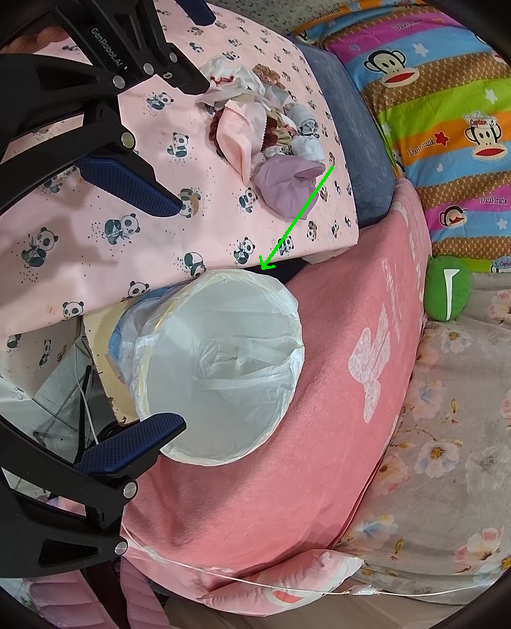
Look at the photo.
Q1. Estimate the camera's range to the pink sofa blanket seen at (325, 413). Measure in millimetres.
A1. approx. 384 mm

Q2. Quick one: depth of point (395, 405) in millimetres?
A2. approx. 718 mm

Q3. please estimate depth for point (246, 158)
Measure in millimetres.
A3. approx. 248 mm

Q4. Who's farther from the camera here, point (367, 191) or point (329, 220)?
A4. point (367, 191)

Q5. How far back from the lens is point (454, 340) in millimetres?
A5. approx. 831 mm

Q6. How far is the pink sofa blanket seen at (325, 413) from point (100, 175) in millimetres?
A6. approx. 431 mm

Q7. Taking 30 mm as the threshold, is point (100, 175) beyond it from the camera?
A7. yes

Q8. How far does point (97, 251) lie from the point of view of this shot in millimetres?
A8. approx. 182 mm

